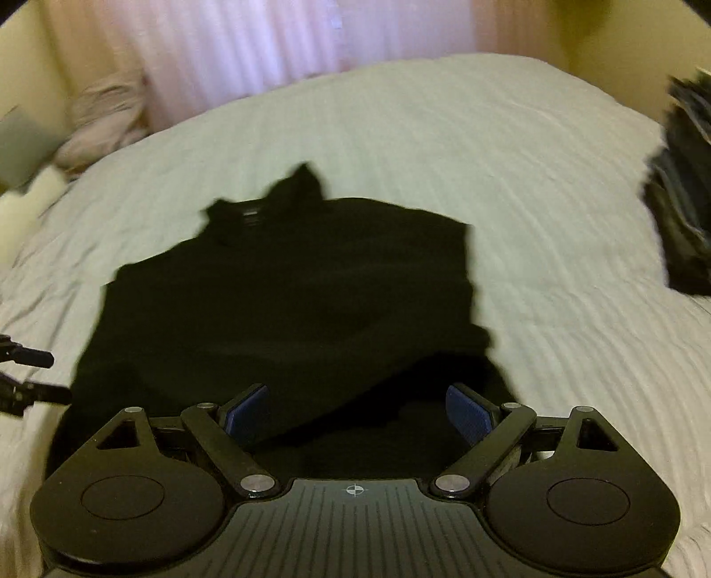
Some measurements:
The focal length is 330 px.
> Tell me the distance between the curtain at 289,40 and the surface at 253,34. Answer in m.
0.185
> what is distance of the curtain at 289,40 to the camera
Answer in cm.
118.3
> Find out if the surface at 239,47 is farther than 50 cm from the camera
Yes.
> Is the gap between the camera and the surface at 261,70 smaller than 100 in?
Yes.
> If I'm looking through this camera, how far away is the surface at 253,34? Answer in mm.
1122
